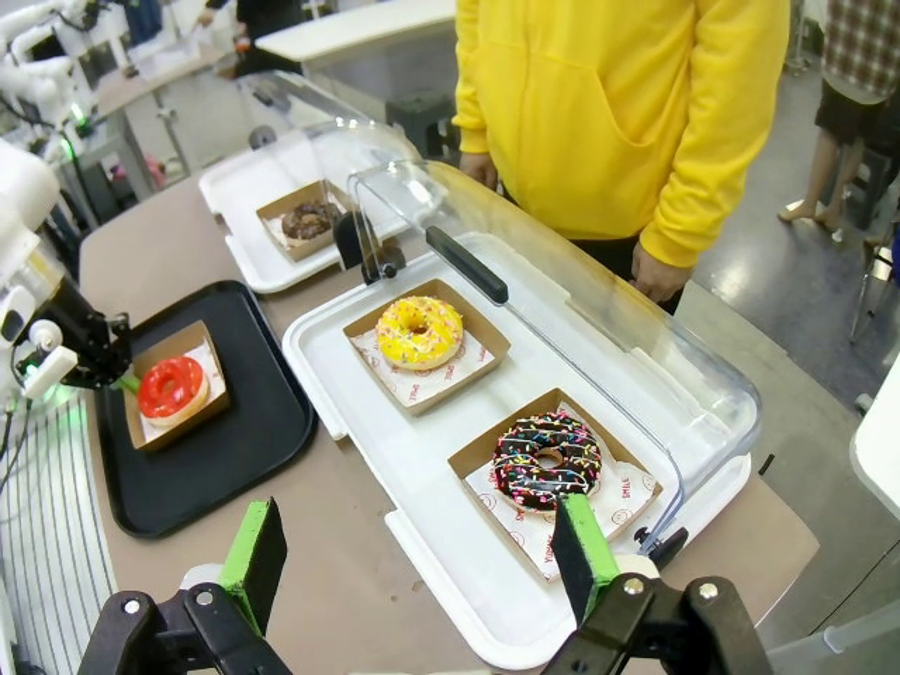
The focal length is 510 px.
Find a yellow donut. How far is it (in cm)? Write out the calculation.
Pixel: (419, 329)
Edges: (376, 333), (463, 333)
Apparent span = 463 - 376 = 87 px
Real span ≈ 9.6 cm
Depth = focal length · real span / apparent span = 510 · 9.6 / 87 = 56.3 cm
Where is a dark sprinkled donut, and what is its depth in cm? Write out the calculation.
Pixel: (551, 435)
Edges: (496, 474), (599, 450)
Apparent span = √((599 - 496)² + (474 - 450)²) = 106 px
Real span ≈ 9.6 cm
Depth = focal length · real span / apparent span = 510 · 9.6 / 106 = 46.2 cm
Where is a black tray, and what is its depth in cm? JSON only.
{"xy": [163, 488], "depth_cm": 51.9}
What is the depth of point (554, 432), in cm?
45.8
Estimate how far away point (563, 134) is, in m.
0.543
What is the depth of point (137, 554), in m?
0.468
